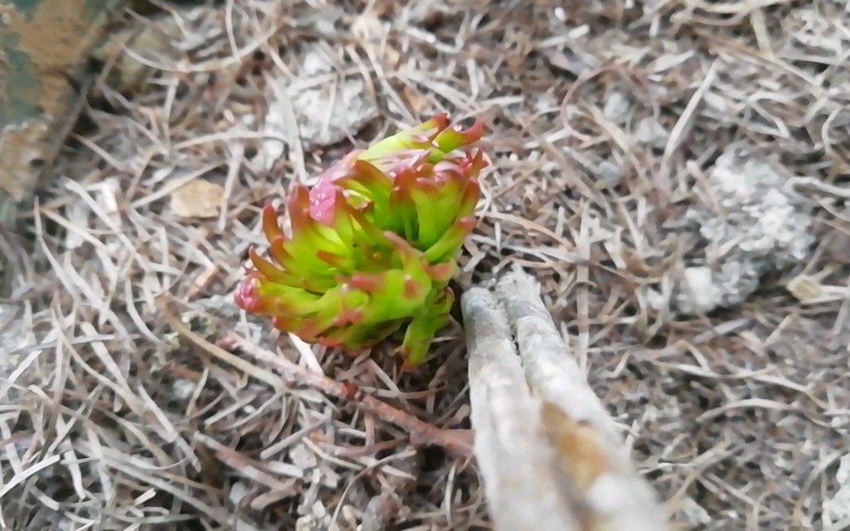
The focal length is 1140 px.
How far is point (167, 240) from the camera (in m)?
0.182
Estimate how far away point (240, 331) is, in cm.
17.6
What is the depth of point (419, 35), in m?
0.191
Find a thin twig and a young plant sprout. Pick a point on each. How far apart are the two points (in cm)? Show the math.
Thin twig: at (317, 382), depth ≈ 16.9 cm
Young plant sprout: at (372, 244), depth ≈ 15.3 cm
Offset in the image plane ≈ 2.2 cm
Depth offset = 16.9 − 15.3 = 1.6 cm
Straight-line distance = √(offset in the image plane² + depth offset²) = √(2.2² + 1.6²) = 2.7 cm
